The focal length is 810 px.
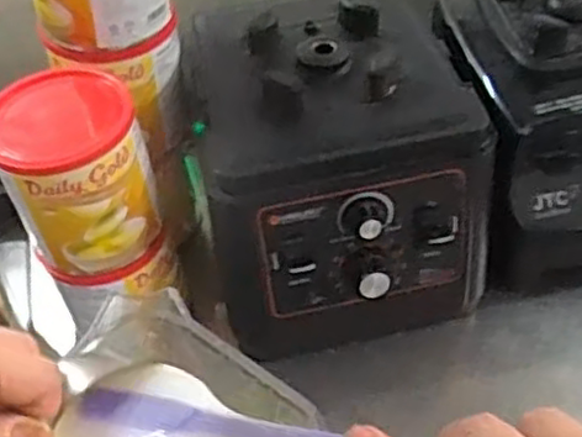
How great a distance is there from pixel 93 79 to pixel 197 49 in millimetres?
119

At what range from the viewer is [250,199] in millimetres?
551

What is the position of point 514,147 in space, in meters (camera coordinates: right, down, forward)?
(0.163, -0.052, 0.593)

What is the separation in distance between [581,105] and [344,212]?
18.8 centimetres

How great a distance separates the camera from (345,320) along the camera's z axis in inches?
25.80

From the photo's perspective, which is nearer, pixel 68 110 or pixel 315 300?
pixel 68 110

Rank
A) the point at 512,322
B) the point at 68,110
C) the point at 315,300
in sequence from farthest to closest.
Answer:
the point at 512,322 → the point at 315,300 → the point at 68,110

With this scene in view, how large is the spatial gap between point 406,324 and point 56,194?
0.307 metres

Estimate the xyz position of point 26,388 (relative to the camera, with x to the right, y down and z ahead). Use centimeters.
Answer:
(-9.8, 6.3, 30.1)

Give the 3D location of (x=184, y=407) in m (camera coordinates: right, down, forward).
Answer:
(-0.041, 0.073, 0.315)

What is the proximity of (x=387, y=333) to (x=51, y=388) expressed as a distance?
409 millimetres

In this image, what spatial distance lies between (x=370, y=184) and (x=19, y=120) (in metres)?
0.238

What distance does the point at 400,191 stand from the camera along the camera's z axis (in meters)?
0.579

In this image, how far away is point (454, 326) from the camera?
686 millimetres

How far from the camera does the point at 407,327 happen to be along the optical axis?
680mm

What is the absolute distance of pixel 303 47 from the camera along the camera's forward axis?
0.607 metres

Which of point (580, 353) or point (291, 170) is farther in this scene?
point (580, 353)

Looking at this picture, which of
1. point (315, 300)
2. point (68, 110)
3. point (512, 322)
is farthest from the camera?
point (512, 322)

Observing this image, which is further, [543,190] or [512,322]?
[512,322]

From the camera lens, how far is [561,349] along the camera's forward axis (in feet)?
2.125

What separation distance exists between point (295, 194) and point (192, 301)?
190 mm

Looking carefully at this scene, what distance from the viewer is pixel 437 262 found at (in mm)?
603

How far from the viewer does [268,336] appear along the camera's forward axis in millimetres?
638
